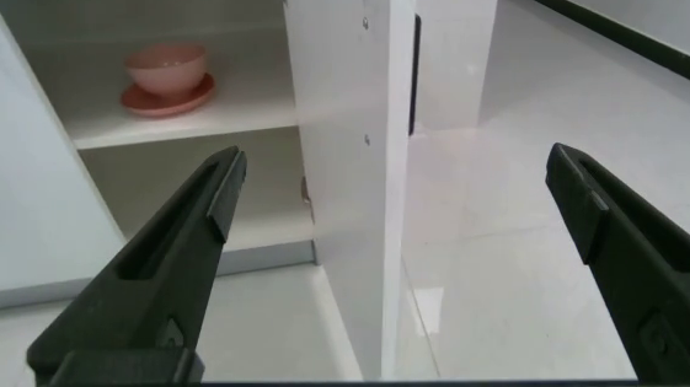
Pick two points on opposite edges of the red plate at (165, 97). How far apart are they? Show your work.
Actual size ≈ 16.1 cm
Opposite edges: (122, 104), (214, 91)
Size in pixels = √((214 − 122)² + (104 − 91)²) = 93 px
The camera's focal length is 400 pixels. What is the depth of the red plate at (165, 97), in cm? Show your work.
Depth = focal length × actual size / size in pixels = 400 × 16.1 / 93 = 69.2 cm
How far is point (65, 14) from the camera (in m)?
0.898
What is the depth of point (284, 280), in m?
0.884
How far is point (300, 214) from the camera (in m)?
0.869
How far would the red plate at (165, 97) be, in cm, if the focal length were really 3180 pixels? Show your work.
Depth = focal length × actual size / size in pixels = 3180 × 16.1 / 93 = 550.5 cm
